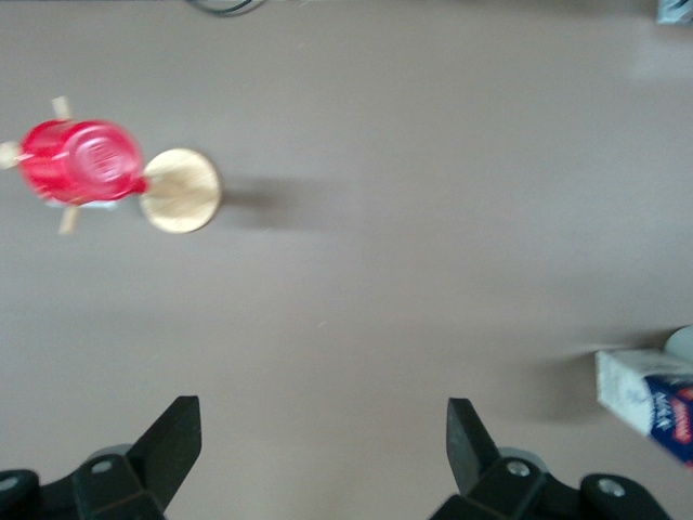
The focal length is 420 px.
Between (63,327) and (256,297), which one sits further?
(63,327)

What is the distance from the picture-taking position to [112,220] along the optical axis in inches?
25.55

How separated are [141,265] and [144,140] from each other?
0.192 m

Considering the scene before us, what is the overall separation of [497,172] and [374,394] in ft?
1.193

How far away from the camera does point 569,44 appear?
1.821ft

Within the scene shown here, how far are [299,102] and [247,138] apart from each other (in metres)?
0.092

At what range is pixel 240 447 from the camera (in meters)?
0.654

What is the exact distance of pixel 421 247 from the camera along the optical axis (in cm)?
59.7

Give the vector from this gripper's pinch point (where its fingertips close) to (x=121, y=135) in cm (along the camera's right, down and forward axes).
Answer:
(-18.0, -17.0, 18.3)

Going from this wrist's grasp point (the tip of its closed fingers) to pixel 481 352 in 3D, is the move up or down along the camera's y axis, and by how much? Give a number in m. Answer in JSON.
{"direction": "down", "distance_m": 0.063}

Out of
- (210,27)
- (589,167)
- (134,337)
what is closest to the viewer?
(589,167)

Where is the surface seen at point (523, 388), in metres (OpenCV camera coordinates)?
(0.248, 0.176, 0.596)

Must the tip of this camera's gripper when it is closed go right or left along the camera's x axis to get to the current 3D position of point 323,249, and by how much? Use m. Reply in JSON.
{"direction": "left", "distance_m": 0.029}

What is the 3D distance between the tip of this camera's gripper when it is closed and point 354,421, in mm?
496

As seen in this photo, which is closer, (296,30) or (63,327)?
(296,30)

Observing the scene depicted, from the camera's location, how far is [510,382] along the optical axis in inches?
23.51

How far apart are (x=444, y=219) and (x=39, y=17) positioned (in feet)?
2.241

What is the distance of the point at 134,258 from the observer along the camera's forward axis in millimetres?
649

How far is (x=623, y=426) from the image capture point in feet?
1.917

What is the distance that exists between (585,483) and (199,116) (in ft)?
2.135

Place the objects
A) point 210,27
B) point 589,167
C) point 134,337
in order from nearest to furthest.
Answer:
point 589,167, point 210,27, point 134,337

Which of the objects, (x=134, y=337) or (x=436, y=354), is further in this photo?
(x=134, y=337)

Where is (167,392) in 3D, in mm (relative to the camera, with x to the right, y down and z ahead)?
(-289, 203, 661)

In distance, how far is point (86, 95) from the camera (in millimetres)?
638

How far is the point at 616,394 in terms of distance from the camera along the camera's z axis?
1.745 feet

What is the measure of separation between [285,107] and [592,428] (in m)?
0.634

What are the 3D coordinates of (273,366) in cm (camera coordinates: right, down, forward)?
(-11.6, 15.5, 63.7)
